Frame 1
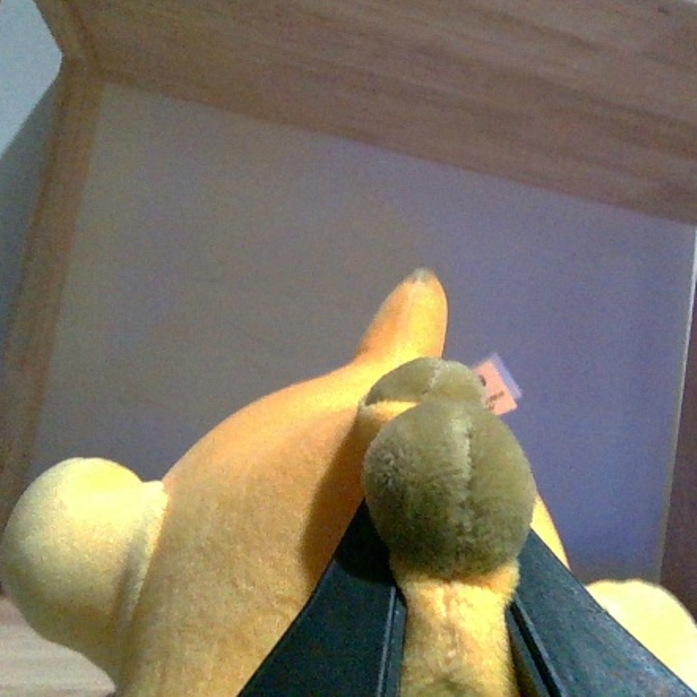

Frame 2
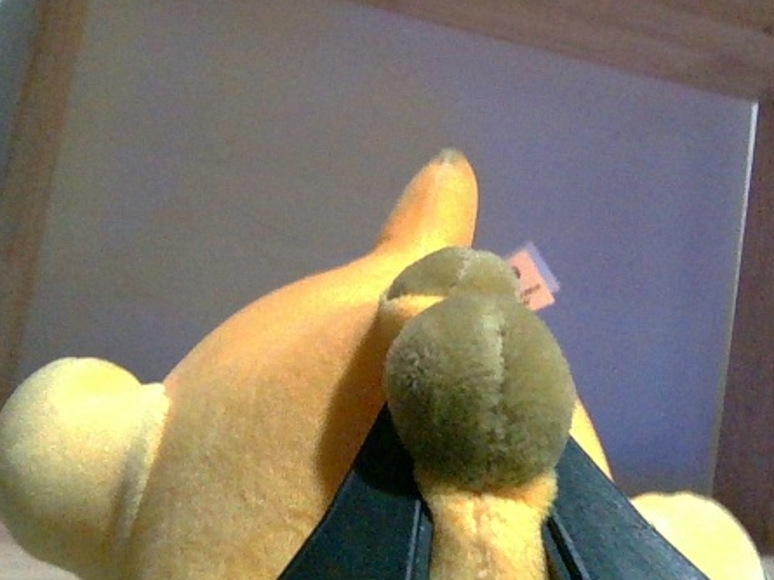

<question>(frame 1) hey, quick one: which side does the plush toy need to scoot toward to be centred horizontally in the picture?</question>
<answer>right</answer>
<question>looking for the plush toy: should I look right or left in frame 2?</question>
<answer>left</answer>
